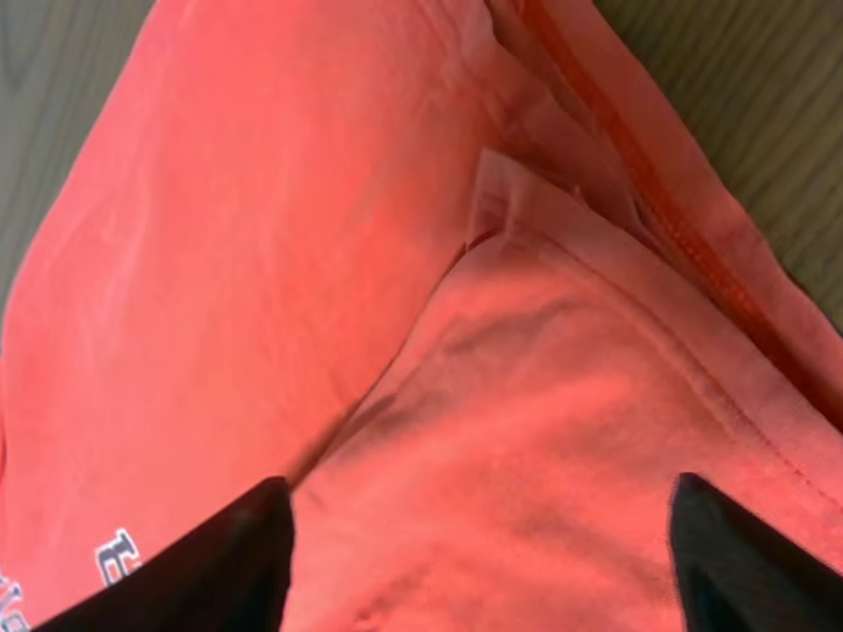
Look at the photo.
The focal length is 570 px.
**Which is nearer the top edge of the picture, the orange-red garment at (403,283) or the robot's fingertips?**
The orange-red garment at (403,283)

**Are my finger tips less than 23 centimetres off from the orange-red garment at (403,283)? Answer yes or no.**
Yes

